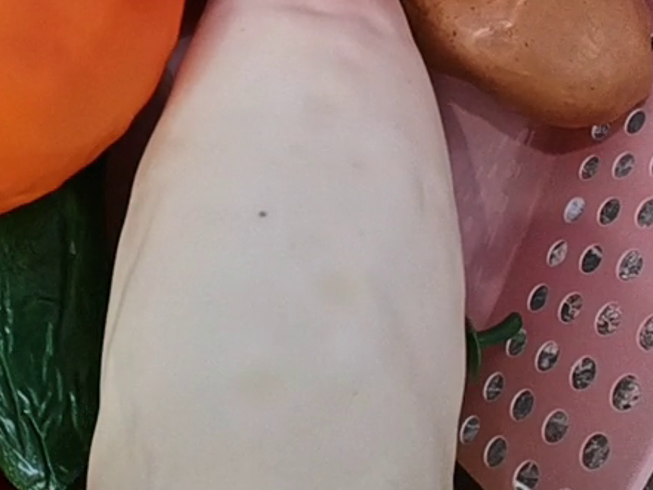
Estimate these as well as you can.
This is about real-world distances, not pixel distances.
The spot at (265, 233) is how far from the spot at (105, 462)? 0.05 m
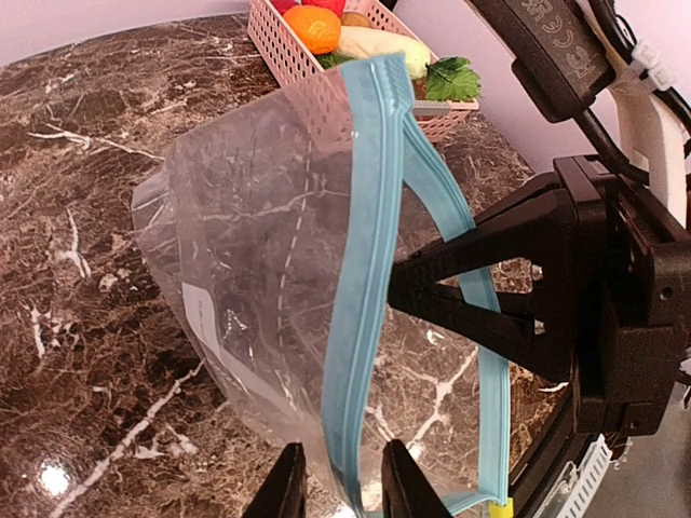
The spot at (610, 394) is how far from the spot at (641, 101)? 0.09 m
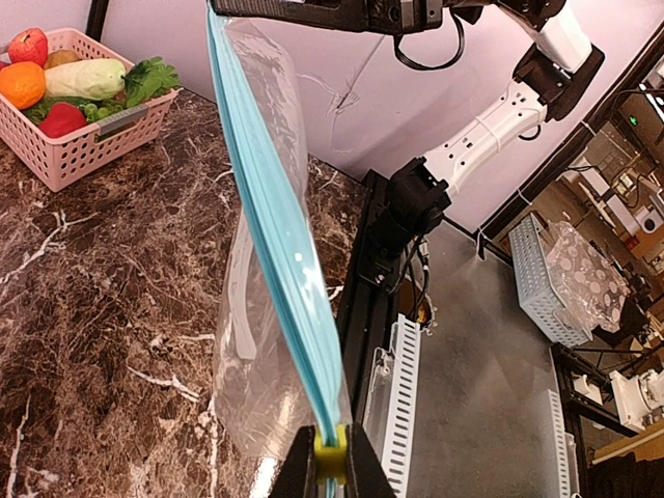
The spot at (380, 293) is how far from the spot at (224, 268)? 0.22 m
